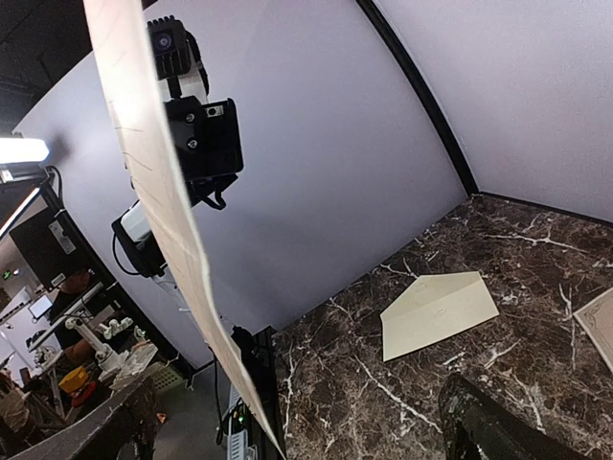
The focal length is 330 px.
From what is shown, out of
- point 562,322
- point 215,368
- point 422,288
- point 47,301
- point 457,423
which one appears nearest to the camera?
point 457,423

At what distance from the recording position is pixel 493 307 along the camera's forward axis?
479mm

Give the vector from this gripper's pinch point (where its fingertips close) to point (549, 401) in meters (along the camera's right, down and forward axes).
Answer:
(0.310, 0.158, 0.190)

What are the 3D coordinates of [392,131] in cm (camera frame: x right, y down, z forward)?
(25.6, -26.7, 83.5)

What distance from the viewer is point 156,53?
9.19 inches

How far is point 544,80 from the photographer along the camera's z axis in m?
0.43

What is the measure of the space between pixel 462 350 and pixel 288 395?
0.35m

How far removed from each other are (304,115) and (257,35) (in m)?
0.25

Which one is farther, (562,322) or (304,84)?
(304,84)

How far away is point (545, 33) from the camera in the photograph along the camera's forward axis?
1.182 ft

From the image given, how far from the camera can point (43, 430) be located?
215.0 centimetres

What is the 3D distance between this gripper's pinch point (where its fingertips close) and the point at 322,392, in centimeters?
53.3

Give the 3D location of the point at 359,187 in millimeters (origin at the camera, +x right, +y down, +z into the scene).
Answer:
(164, -115, 853)

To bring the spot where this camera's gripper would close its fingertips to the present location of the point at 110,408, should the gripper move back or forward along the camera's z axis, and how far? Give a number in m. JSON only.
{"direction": "back", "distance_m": 0.025}

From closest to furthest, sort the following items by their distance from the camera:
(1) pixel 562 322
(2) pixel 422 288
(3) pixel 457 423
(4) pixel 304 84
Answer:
(3) pixel 457 423 < (1) pixel 562 322 < (2) pixel 422 288 < (4) pixel 304 84

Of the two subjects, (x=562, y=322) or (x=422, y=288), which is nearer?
(x=562, y=322)

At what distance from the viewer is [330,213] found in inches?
33.73

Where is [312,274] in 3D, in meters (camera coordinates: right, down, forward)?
(0.041, 0.118, 0.885)

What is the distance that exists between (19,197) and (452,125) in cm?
426.0

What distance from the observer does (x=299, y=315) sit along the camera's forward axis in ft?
2.99

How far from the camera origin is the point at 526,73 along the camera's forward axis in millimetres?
458

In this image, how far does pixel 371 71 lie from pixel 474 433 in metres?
0.88

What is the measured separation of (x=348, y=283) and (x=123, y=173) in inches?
26.75

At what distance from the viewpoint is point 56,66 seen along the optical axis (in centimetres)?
273.7

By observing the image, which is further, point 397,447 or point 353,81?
point 353,81

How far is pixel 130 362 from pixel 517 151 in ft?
4.09

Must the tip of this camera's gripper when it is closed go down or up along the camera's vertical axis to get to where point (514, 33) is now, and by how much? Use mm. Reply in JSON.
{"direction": "up", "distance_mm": 403}
